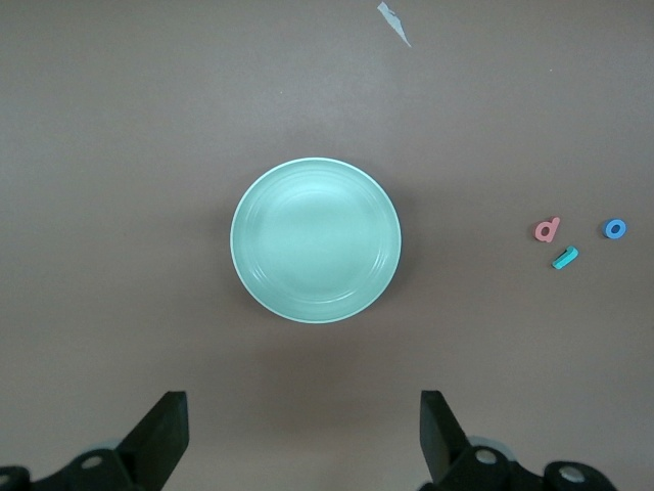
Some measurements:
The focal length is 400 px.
### What is the range offset of the spot at pixel (x=19, y=454) behind the spot at pixel (x=36, y=209)? (in mm) Reply in plain English.
86 mm more distance.

### Okay, the spot at pixel (x=212, y=451) versus the spot at pixel (x=280, y=201): which one's closer to the camera? Reply in plain English.
Should be the spot at pixel (x=280, y=201).

### is the camera less than 320 mm away from the spot at pixel (x=317, y=283)
Return a boolean.
false

